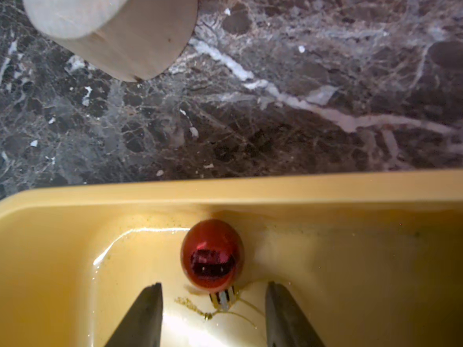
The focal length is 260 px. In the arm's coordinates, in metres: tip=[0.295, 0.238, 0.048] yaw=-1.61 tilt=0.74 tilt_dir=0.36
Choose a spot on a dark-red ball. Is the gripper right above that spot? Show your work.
Dark-red ball: pixel (212, 254)
Going straight down, the gripper lands at: (221, 292)
Offset right in the picture ≈ -0.003 m
Offset up in the picture ≈ 0.014 m
Picture right, in the arm's axes = (cos(yaw), sin(yaw)) = (cos(-1.61), sin(-1.61)) = (-0.039, -0.999)
Picture up, in the arm's axes = (-sin(yaw), cos(yaw)) = (0.999, -0.039)
Move = offset right × picture right + offset up × picture up = -0.003 × (-0.039, -0.999) + 0.014 × (0.999, -0.039) = (0.014, 0.002) m
Target = tip + move = (0.295, 0.238) + (0.014, 0.002) = (0.309, 0.240) m
Length of the move = √(0.014² + 0.002²) = 0.014 m
Lined up (within 0.02 m)? 0.014 < 0.02, so yes
